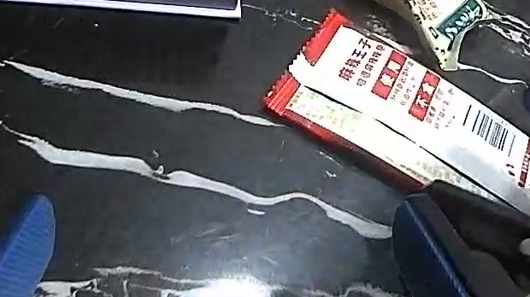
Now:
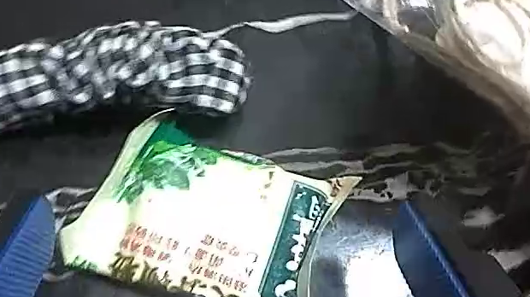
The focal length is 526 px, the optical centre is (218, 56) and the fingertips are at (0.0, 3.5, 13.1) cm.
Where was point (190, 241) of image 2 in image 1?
out of view
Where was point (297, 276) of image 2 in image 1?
[458, 30]
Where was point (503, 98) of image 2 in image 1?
out of view
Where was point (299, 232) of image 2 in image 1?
[465, 14]
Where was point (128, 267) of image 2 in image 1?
out of view
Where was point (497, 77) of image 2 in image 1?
out of view
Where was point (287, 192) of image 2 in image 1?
out of view
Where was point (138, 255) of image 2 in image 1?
out of view
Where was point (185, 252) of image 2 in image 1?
out of view
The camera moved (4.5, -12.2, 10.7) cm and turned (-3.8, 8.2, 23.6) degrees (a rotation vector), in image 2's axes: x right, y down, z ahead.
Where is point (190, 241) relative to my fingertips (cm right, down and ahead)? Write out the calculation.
In image 1: out of view, so can't triangulate
Estimated depth: about 12.7 cm
Right of the camera: about -0.7 cm
Down from the camera: about 4.7 cm
Offset = (right, down, depth) - fingertips = (-0.7, 4.7, 12.7) - (0.0, 3.5, 13.1) = (-0.7, 1.2, -0.4) cm
Is that point where the fingertips would close? maybe
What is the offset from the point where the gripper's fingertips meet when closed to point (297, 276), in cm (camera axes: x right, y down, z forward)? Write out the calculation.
In image 1: (458, 30)
Lens distortion: too large to triangulate
Estimated depth: about 12.5 cm
Right of the camera: about 2.0 cm
Down from the camera: about 5.6 cm
Offset = (right, down, depth) - fingertips = (2.0, 5.6, 12.5) - (0.0, 3.5, 13.1) = (2.0, 2.1, -0.6) cm
Is that point where the fingertips would close? no
